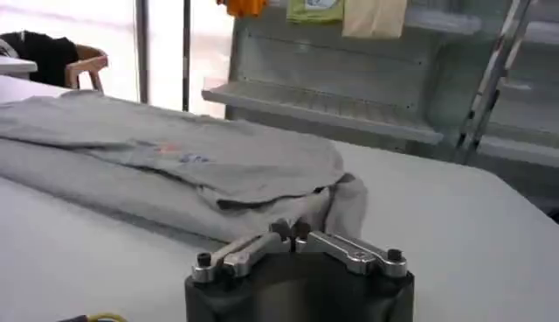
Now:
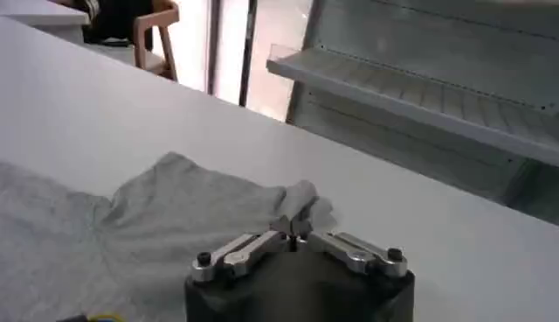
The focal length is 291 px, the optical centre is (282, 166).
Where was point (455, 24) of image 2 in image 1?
[343, 56]
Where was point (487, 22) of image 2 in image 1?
[363, 52]
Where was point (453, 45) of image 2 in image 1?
[344, 70]
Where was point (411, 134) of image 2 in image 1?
hidden
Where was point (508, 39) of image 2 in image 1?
[379, 64]
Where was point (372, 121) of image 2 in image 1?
hidden
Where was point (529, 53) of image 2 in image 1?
[394, 72]
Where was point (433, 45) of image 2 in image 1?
[329, 70]
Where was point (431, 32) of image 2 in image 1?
[328, 62]
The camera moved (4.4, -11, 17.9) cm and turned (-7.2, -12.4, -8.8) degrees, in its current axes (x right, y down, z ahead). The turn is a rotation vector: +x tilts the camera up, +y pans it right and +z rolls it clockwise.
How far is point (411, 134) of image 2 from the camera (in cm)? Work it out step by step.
Match in image 1: hidden, so can't triangulate
Depth by eye ≈ 108.3 cm
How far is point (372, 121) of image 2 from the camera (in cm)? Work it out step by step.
Match in image 1: hidden, so can't triangulate
Depth by eye ≈ 113.5 cm
